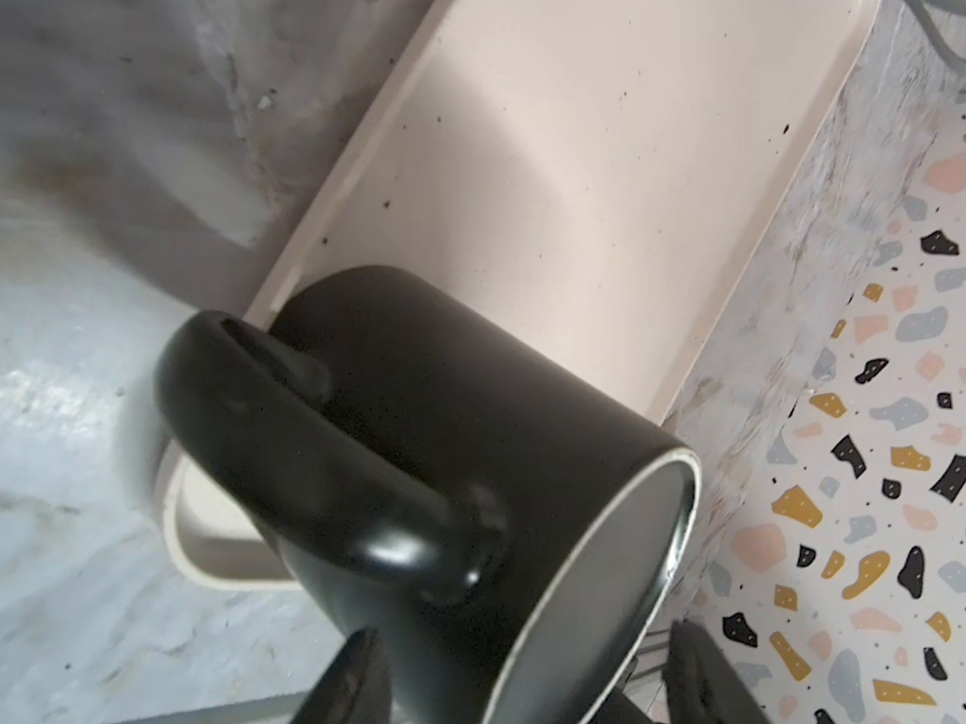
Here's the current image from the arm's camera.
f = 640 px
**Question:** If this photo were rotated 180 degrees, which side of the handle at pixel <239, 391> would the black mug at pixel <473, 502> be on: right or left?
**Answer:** left

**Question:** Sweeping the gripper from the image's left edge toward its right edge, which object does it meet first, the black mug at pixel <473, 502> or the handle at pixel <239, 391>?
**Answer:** the handle

